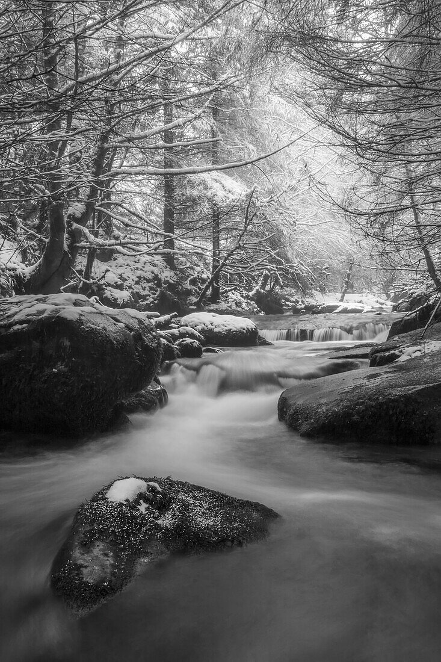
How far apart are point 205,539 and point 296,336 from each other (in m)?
11.7

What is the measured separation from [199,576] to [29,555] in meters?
1.07

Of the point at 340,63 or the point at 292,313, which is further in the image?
the point at 292,313

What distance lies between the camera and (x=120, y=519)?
2246 millimetres

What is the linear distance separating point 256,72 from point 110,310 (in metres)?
4.03

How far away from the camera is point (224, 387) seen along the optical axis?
786 centimetres

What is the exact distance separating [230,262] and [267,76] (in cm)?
385

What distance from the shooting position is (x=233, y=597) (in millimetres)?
2086

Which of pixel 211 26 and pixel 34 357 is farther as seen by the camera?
pixel 211 26

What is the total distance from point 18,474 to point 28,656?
221cm

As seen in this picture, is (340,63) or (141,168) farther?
(141,168)

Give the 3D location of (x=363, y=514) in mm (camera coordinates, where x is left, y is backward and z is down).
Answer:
(-1014, -2941, 1301)

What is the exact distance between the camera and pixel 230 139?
36.6 feet

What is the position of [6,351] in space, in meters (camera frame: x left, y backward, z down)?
(2.39, -4.64, 0.23)

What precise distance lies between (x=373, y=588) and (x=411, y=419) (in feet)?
8.27

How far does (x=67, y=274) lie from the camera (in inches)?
304

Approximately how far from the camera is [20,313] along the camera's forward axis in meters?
4.88

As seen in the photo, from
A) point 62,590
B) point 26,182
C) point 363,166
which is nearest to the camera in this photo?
point 62,590

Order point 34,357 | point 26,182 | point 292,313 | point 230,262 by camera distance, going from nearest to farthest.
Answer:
point 34,357 → point 26,182 → point 230,262 → point 292,313

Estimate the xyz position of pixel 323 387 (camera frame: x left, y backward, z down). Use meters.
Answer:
(-1.36, -5.48, 0.74)

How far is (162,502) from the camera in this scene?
7.96ft

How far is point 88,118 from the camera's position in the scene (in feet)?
9.70

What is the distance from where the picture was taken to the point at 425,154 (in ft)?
10.1
